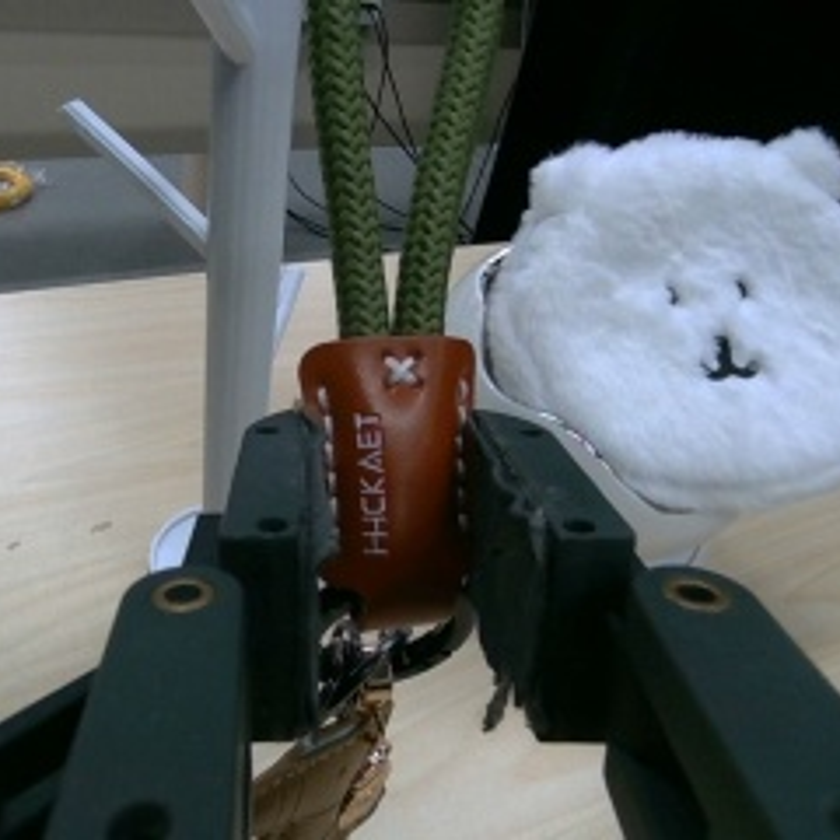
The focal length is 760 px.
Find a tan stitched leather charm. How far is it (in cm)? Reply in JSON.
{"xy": [386, 383], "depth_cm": 8.7}
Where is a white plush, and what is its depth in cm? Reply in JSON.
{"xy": [691, 330], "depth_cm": 25.3}
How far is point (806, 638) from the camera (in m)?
0.303
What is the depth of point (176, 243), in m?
2.073
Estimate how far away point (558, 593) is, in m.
0.071
